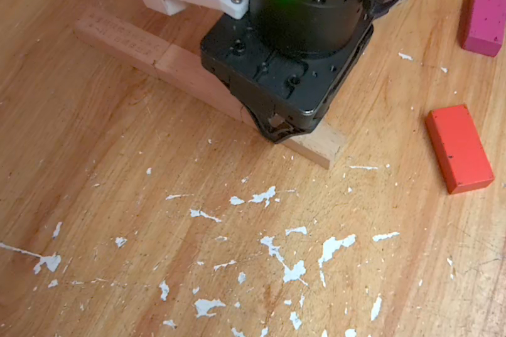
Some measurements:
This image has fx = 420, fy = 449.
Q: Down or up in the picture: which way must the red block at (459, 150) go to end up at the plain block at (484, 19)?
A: up
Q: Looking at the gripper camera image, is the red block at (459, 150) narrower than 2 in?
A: yep
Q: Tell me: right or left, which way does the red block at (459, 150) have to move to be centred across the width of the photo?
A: left
